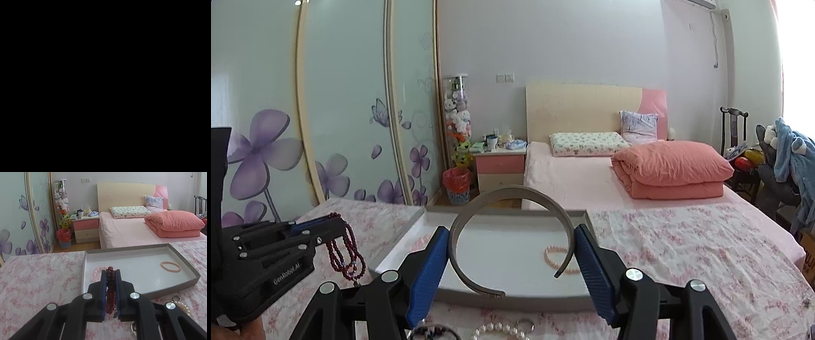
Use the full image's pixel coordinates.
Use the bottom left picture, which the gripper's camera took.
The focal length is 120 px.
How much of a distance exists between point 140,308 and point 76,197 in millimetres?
2270

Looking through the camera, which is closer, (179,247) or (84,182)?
(179,247)

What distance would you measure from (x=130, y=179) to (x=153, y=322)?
7.820 feet

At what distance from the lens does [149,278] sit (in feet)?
1.03

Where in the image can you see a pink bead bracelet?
(97, 270)

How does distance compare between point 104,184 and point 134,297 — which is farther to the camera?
point 104,184

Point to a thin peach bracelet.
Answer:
[170,266]

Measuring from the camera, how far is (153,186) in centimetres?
188.5

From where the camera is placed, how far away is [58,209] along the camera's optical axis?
73.45 inches

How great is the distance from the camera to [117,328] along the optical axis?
0.674 feet

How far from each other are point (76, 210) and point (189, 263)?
2.17 metres

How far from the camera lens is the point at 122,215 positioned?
1.73 metres

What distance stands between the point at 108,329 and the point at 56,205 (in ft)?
7.47

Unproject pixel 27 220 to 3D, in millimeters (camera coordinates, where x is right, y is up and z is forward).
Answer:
(-933, 402, 1142)

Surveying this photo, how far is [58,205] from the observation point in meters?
1.82

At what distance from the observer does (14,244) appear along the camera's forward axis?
917 millimetres

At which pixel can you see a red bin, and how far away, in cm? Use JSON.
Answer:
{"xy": [64, 237], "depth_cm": 187.6}

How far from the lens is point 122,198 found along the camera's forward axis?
1.98m

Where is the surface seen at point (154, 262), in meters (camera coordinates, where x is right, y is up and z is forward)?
(0.175, -0.024, 0.375)

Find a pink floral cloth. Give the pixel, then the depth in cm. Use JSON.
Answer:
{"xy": [25, 282], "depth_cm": 31.8}

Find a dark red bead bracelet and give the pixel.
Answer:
[111, 290]

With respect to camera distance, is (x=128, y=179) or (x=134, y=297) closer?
(x=134, y=297)

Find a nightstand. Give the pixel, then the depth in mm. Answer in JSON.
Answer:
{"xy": [85, 229], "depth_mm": 1958}
